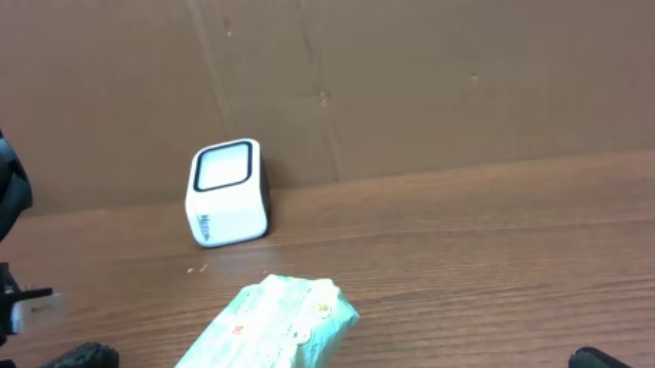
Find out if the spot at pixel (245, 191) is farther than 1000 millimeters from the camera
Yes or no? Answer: no
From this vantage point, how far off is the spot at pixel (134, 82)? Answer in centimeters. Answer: about 67.4 centimeters
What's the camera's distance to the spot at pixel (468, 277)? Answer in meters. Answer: about 0.400 meters
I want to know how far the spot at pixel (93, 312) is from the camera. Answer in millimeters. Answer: about 486 millimeters
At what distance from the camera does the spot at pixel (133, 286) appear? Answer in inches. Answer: about 20.3 inches
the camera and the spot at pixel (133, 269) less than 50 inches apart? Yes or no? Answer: yes
